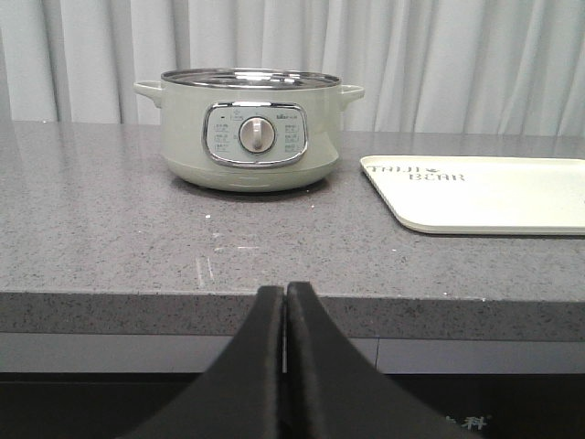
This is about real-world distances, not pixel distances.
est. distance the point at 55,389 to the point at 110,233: 5.7 in.
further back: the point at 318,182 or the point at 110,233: The point at 318,182.
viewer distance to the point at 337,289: 14.5 in.
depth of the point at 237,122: 19.6 in.
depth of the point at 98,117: 37.5 in.
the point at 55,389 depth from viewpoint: 15.5 in.
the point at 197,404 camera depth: 2.6 in.
